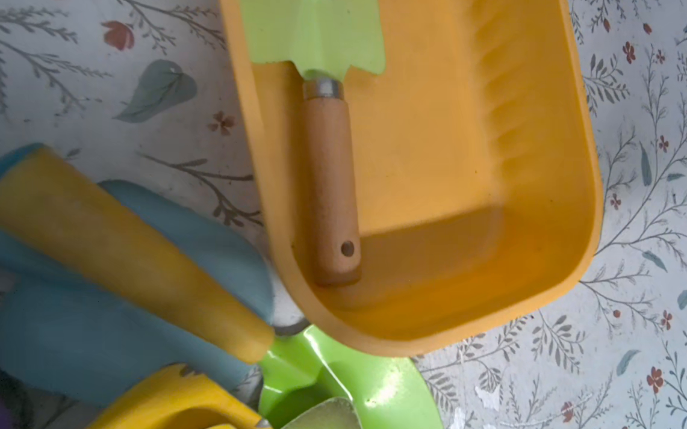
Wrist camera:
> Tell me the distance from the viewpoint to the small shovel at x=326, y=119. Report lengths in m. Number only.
0.184
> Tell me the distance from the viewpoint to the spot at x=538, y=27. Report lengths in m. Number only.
0.203
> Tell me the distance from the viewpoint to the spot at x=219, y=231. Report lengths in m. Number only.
0.175
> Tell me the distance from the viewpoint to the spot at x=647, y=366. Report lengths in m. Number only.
0.270
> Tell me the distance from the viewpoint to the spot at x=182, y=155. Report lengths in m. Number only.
0.189
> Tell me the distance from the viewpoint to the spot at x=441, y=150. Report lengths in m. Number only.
0.230
